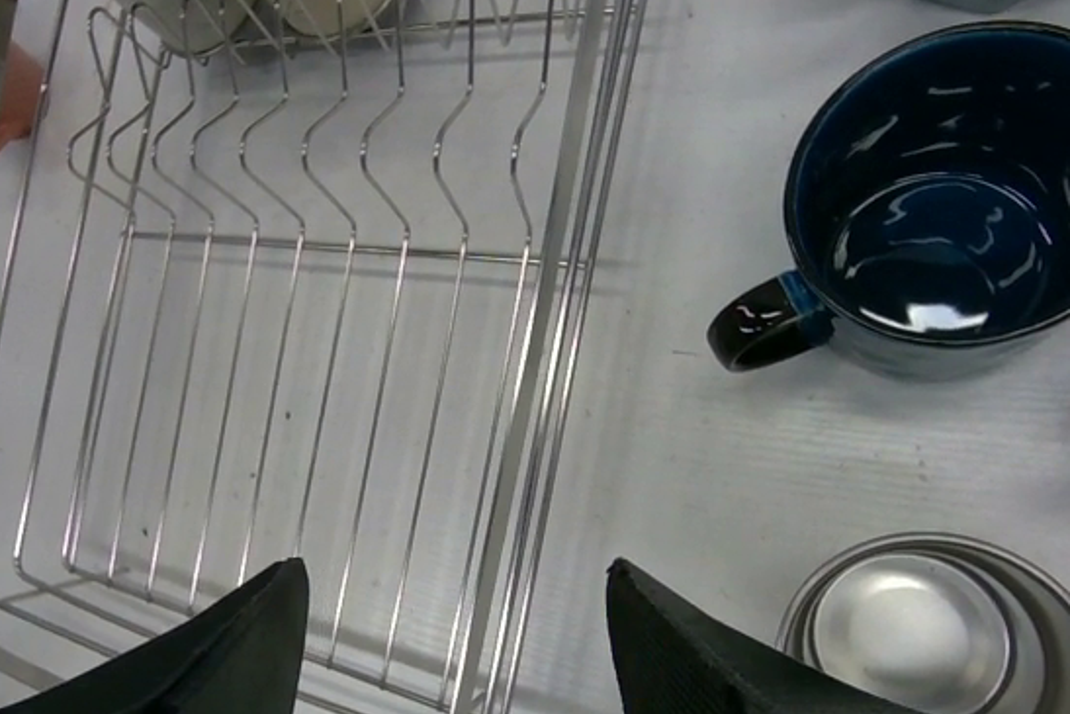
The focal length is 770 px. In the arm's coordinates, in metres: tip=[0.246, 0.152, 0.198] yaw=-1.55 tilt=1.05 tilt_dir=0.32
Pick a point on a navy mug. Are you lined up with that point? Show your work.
Navy mug: at (924, 194)
Where the gripper would land if lowered vertically: (665, 547)
Error right in the image ≈ 0.099 m
Error up in the image ≈ 0.126 m
Image right, in the arm's axes = (cos(yaw), sin(yaw)) = (cos(-1.55), sin(-1.55)) = (0.021, -1.000)
Image up, in the arm's axes = (-sin(yaw), cos(yaw)) = (1.000, 0.021)
Move = error right × image right + error up × image up = 0.099 × (0.021, -1.000) + 0.126 × (1.000, 0.021) = (0.128, -0.096) m
Goal = tip + move = (0.246, 0.152) + (0.128, -0.096) = (0.374, 0.056) m
Distance to move = √(0.128² + (-0.096)²) = 0.160 m
Lined up (within 0.02 m)? 0.160 ≥ 0.02, so no
